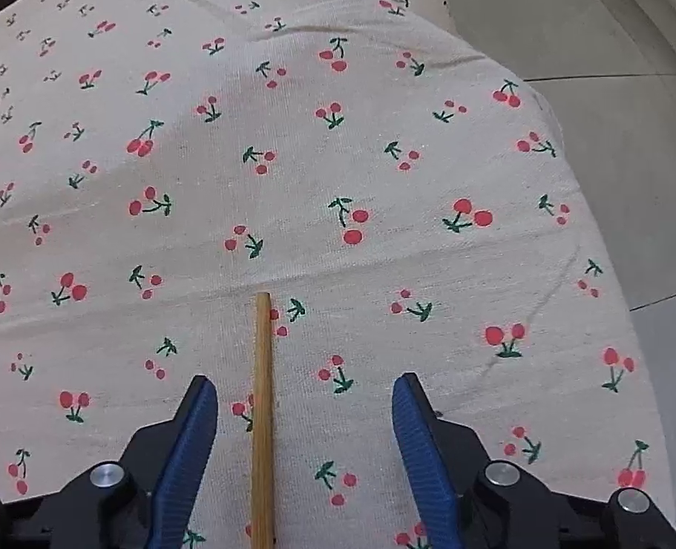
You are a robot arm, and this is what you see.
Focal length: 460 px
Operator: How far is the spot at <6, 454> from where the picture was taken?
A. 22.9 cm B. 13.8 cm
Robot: B
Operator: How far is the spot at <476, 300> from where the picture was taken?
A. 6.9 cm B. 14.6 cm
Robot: B
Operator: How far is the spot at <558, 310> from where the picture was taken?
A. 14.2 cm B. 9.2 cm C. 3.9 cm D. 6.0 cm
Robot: A
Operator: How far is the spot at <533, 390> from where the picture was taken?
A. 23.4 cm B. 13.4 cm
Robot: B
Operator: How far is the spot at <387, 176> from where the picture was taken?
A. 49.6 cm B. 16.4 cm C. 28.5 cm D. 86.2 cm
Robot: B
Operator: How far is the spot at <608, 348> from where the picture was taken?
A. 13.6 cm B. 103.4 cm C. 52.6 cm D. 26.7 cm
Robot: A
